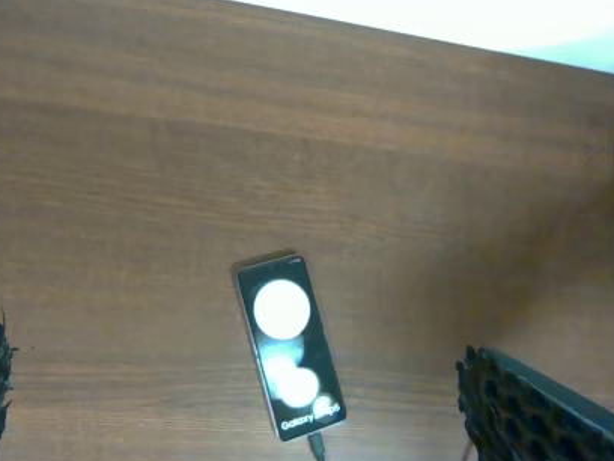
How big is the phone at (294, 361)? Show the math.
True size: about 16.6 cm
Edge pixels: (266, 260), (314, 432)
Size in the image = sqrt((314 - 266)^2 + (432 - 260)^2) = 179 px
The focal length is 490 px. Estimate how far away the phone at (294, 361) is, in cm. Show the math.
Distance from the camera = focal length * true size / size in the image = 490 * 16.6 / 179 = 45.4 cm
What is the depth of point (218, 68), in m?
0.521
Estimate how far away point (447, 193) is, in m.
0.546
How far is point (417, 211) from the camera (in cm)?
53.4
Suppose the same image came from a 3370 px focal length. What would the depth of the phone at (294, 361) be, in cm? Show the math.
Distance from the camera = focal length * true size / size in the image = 3370 * 16.6 / 179 = 312.5 cm
